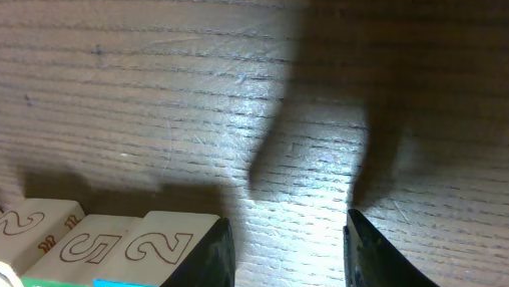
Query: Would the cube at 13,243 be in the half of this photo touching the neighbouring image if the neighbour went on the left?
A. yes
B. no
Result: A
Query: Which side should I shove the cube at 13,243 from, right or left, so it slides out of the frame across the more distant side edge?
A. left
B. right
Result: A
